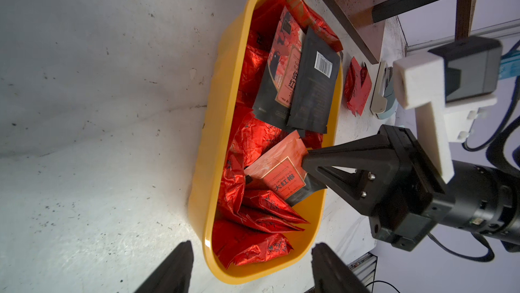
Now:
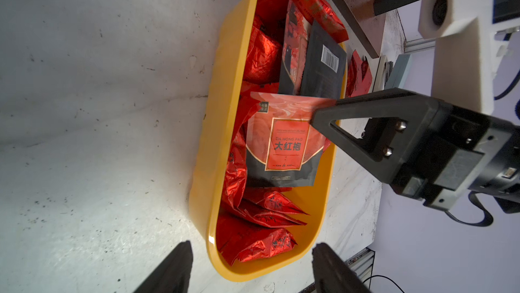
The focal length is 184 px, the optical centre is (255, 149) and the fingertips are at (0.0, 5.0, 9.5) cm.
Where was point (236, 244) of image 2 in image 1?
[232, 249]
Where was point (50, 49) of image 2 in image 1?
[61, 67]
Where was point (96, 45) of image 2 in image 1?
[102, 62]
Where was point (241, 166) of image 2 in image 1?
[239, 172]
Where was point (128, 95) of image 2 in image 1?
[132, 107]
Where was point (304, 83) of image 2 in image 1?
[296, 89]
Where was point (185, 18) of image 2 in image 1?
[186, 33]
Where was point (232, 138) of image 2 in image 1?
[228, 145]
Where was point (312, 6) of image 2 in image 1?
[306, 21]
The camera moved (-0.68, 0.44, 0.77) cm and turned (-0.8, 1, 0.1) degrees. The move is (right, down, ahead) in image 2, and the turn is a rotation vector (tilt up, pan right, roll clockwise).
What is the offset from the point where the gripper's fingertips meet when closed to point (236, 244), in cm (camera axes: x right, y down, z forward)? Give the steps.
Match in image 1: (232, 249)
Lens distortion: small
Corrected for the turn = (232, 249) rotated by (0.8, -1, -0.1) degrees = (229, 246)
Shift in x = 229 - 236 = -7 px, too small to triangulate
Estimated depth ~ 15.3 cm
Right of the camera ~ -1.6 cm
Down from the camera ~ 7.5 cm
Offset = (right, down, depth) - fingertips = (-1.6, 7.5, 15.3) - (0.0, 5.0, 9.5) = (-1.6, 2.5, 5.8) cm
Would the fingertips close on that exact spot? no
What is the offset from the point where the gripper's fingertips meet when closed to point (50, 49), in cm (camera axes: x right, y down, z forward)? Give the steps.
Match in image 1: (61, 67)
Lens distortion: small
Corrected for the turn = (61, 67) rotated by (0.8, -1, -0.1) degrees = (53, 63)
Shift in y = 63 - 49 = 14 px
Pixels from centre = 63 - 149 = -86 px
Depth = (focal length * move down - pixels from centre * move ahead) / shift = (184 * 0.44 - (-86) * 0.77) / 14 = (80.96 - (-66.22)) / 14 = 147.18 / 14 = 10.5 cm
Right of the camera ~ -11.8 cm
Down from the camera ~ -5.4 cm
Offset = (right, down, depth) - fingertips = (-11.8, -5.4, 10.5) - (0.0, 5.0, 9.5) = (-11.8, -10.4, 1.0) cm
Would the fingertips close on that exact spot? no
